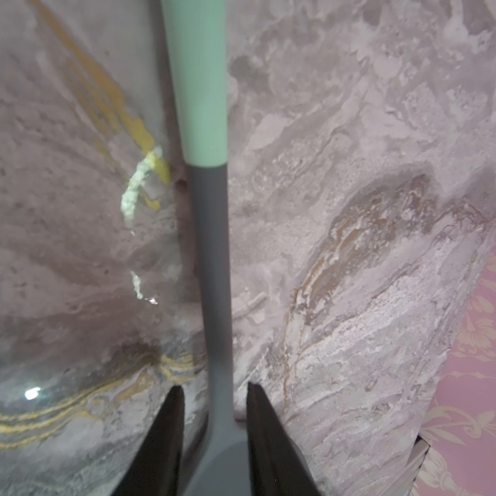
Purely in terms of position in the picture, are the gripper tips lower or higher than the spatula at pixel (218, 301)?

lower

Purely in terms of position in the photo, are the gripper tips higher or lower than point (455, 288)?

lower

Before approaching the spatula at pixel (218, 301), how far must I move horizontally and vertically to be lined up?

right 0.1 cm, up 2.7 cm

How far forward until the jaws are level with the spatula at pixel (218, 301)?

about 1.7 cm

